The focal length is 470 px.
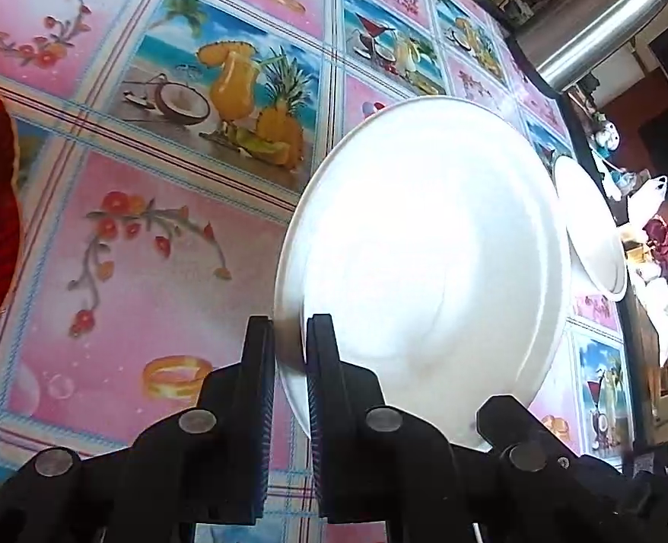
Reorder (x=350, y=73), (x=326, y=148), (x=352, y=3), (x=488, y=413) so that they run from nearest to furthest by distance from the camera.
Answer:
(x=488, y=413) → (x=326, y=148) → (x=350, y=73) → (x=352, y=3)

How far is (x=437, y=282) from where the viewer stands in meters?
0.197

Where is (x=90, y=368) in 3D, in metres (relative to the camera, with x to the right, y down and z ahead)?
(-0.097, 0.042, 0.170)

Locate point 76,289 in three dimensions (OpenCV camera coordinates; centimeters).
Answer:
(-10.8, 1.0, 17.7)

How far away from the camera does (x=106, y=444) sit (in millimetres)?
163

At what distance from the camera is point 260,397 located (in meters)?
0.093

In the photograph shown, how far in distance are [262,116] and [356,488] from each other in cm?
24.6

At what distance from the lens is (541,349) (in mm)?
192

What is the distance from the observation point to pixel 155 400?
7.15 inches

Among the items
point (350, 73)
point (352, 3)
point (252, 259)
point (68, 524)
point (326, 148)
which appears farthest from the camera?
point (352, 3)

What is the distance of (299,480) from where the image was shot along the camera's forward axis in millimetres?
206

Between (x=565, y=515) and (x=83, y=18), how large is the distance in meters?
0.308

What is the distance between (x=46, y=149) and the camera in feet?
0.610

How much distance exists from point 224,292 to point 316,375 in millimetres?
129

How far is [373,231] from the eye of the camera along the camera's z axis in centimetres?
17.5

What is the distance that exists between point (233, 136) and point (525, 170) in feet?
0.532

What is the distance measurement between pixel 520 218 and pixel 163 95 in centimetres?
19.9

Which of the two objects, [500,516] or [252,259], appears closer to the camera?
[500,516]

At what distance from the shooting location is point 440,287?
0.649 ft

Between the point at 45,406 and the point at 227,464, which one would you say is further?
the point at 45,406

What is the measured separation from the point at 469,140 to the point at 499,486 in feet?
0.441

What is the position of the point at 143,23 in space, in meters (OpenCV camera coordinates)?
(-0.118, -0.153, 0.245)
